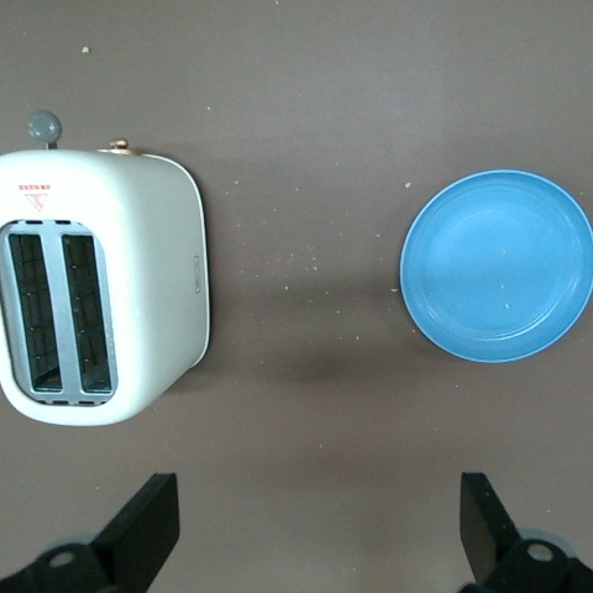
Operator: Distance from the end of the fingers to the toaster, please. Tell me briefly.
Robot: About 0.327 m from the toaster.
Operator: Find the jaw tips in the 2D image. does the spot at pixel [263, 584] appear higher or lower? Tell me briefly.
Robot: In the 2D image, the spot at pixel [263, 584] appears lower than the jaw tips.
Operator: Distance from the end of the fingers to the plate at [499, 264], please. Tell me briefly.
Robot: About 0.392 m from the plate.
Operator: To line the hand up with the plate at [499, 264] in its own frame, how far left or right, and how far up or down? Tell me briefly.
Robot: Move 0.166 m to the right and 0.071 m up.
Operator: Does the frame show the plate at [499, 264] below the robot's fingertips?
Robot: No.
